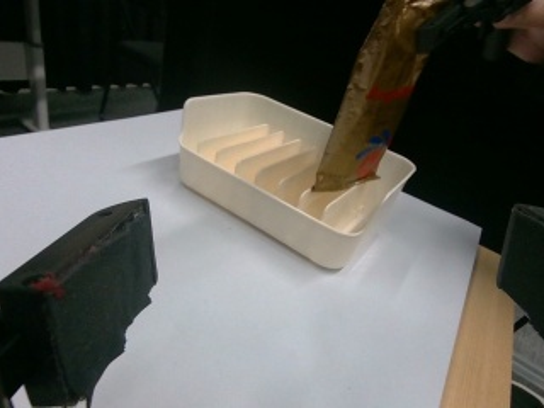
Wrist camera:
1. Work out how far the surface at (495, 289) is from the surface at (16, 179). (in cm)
50.9 centimetres
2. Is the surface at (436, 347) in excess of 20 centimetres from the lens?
yep
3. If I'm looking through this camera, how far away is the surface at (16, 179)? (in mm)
359 millimetres
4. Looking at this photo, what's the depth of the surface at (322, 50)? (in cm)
86.1 centimetres
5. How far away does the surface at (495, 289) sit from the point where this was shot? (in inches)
15.7 inches
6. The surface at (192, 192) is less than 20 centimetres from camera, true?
nope
